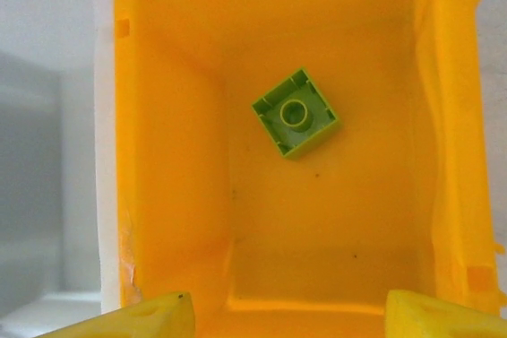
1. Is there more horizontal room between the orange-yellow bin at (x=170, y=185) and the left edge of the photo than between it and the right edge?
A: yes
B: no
B: no
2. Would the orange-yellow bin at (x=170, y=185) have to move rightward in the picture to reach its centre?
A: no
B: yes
B: yes
